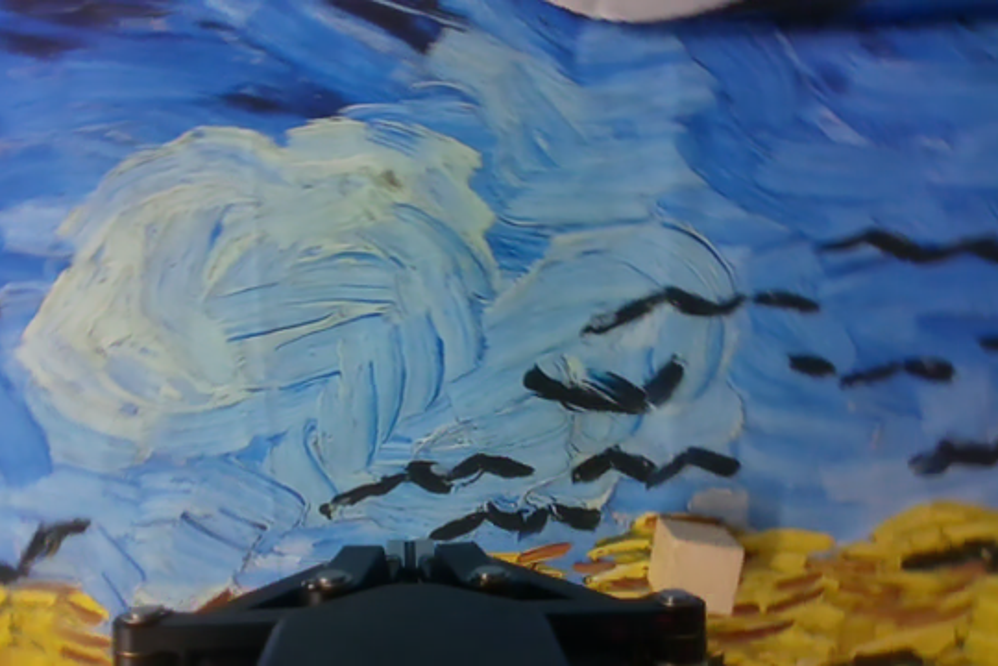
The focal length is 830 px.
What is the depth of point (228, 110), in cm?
38.1
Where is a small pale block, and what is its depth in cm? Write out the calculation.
Location: (697, 557)
Edges: (652, 557), (740, 574)
Size in pixels = √((740 − 652)² + (574 − 557)²) = 90 px
Physical size ≈ 3.8 cm
Distance from the camera = focal length × physical size ÷ size in pixels = 830 × 3.8 ÷ 90 = 35.0 cm
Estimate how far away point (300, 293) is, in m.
0.386
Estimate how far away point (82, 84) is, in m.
0.384
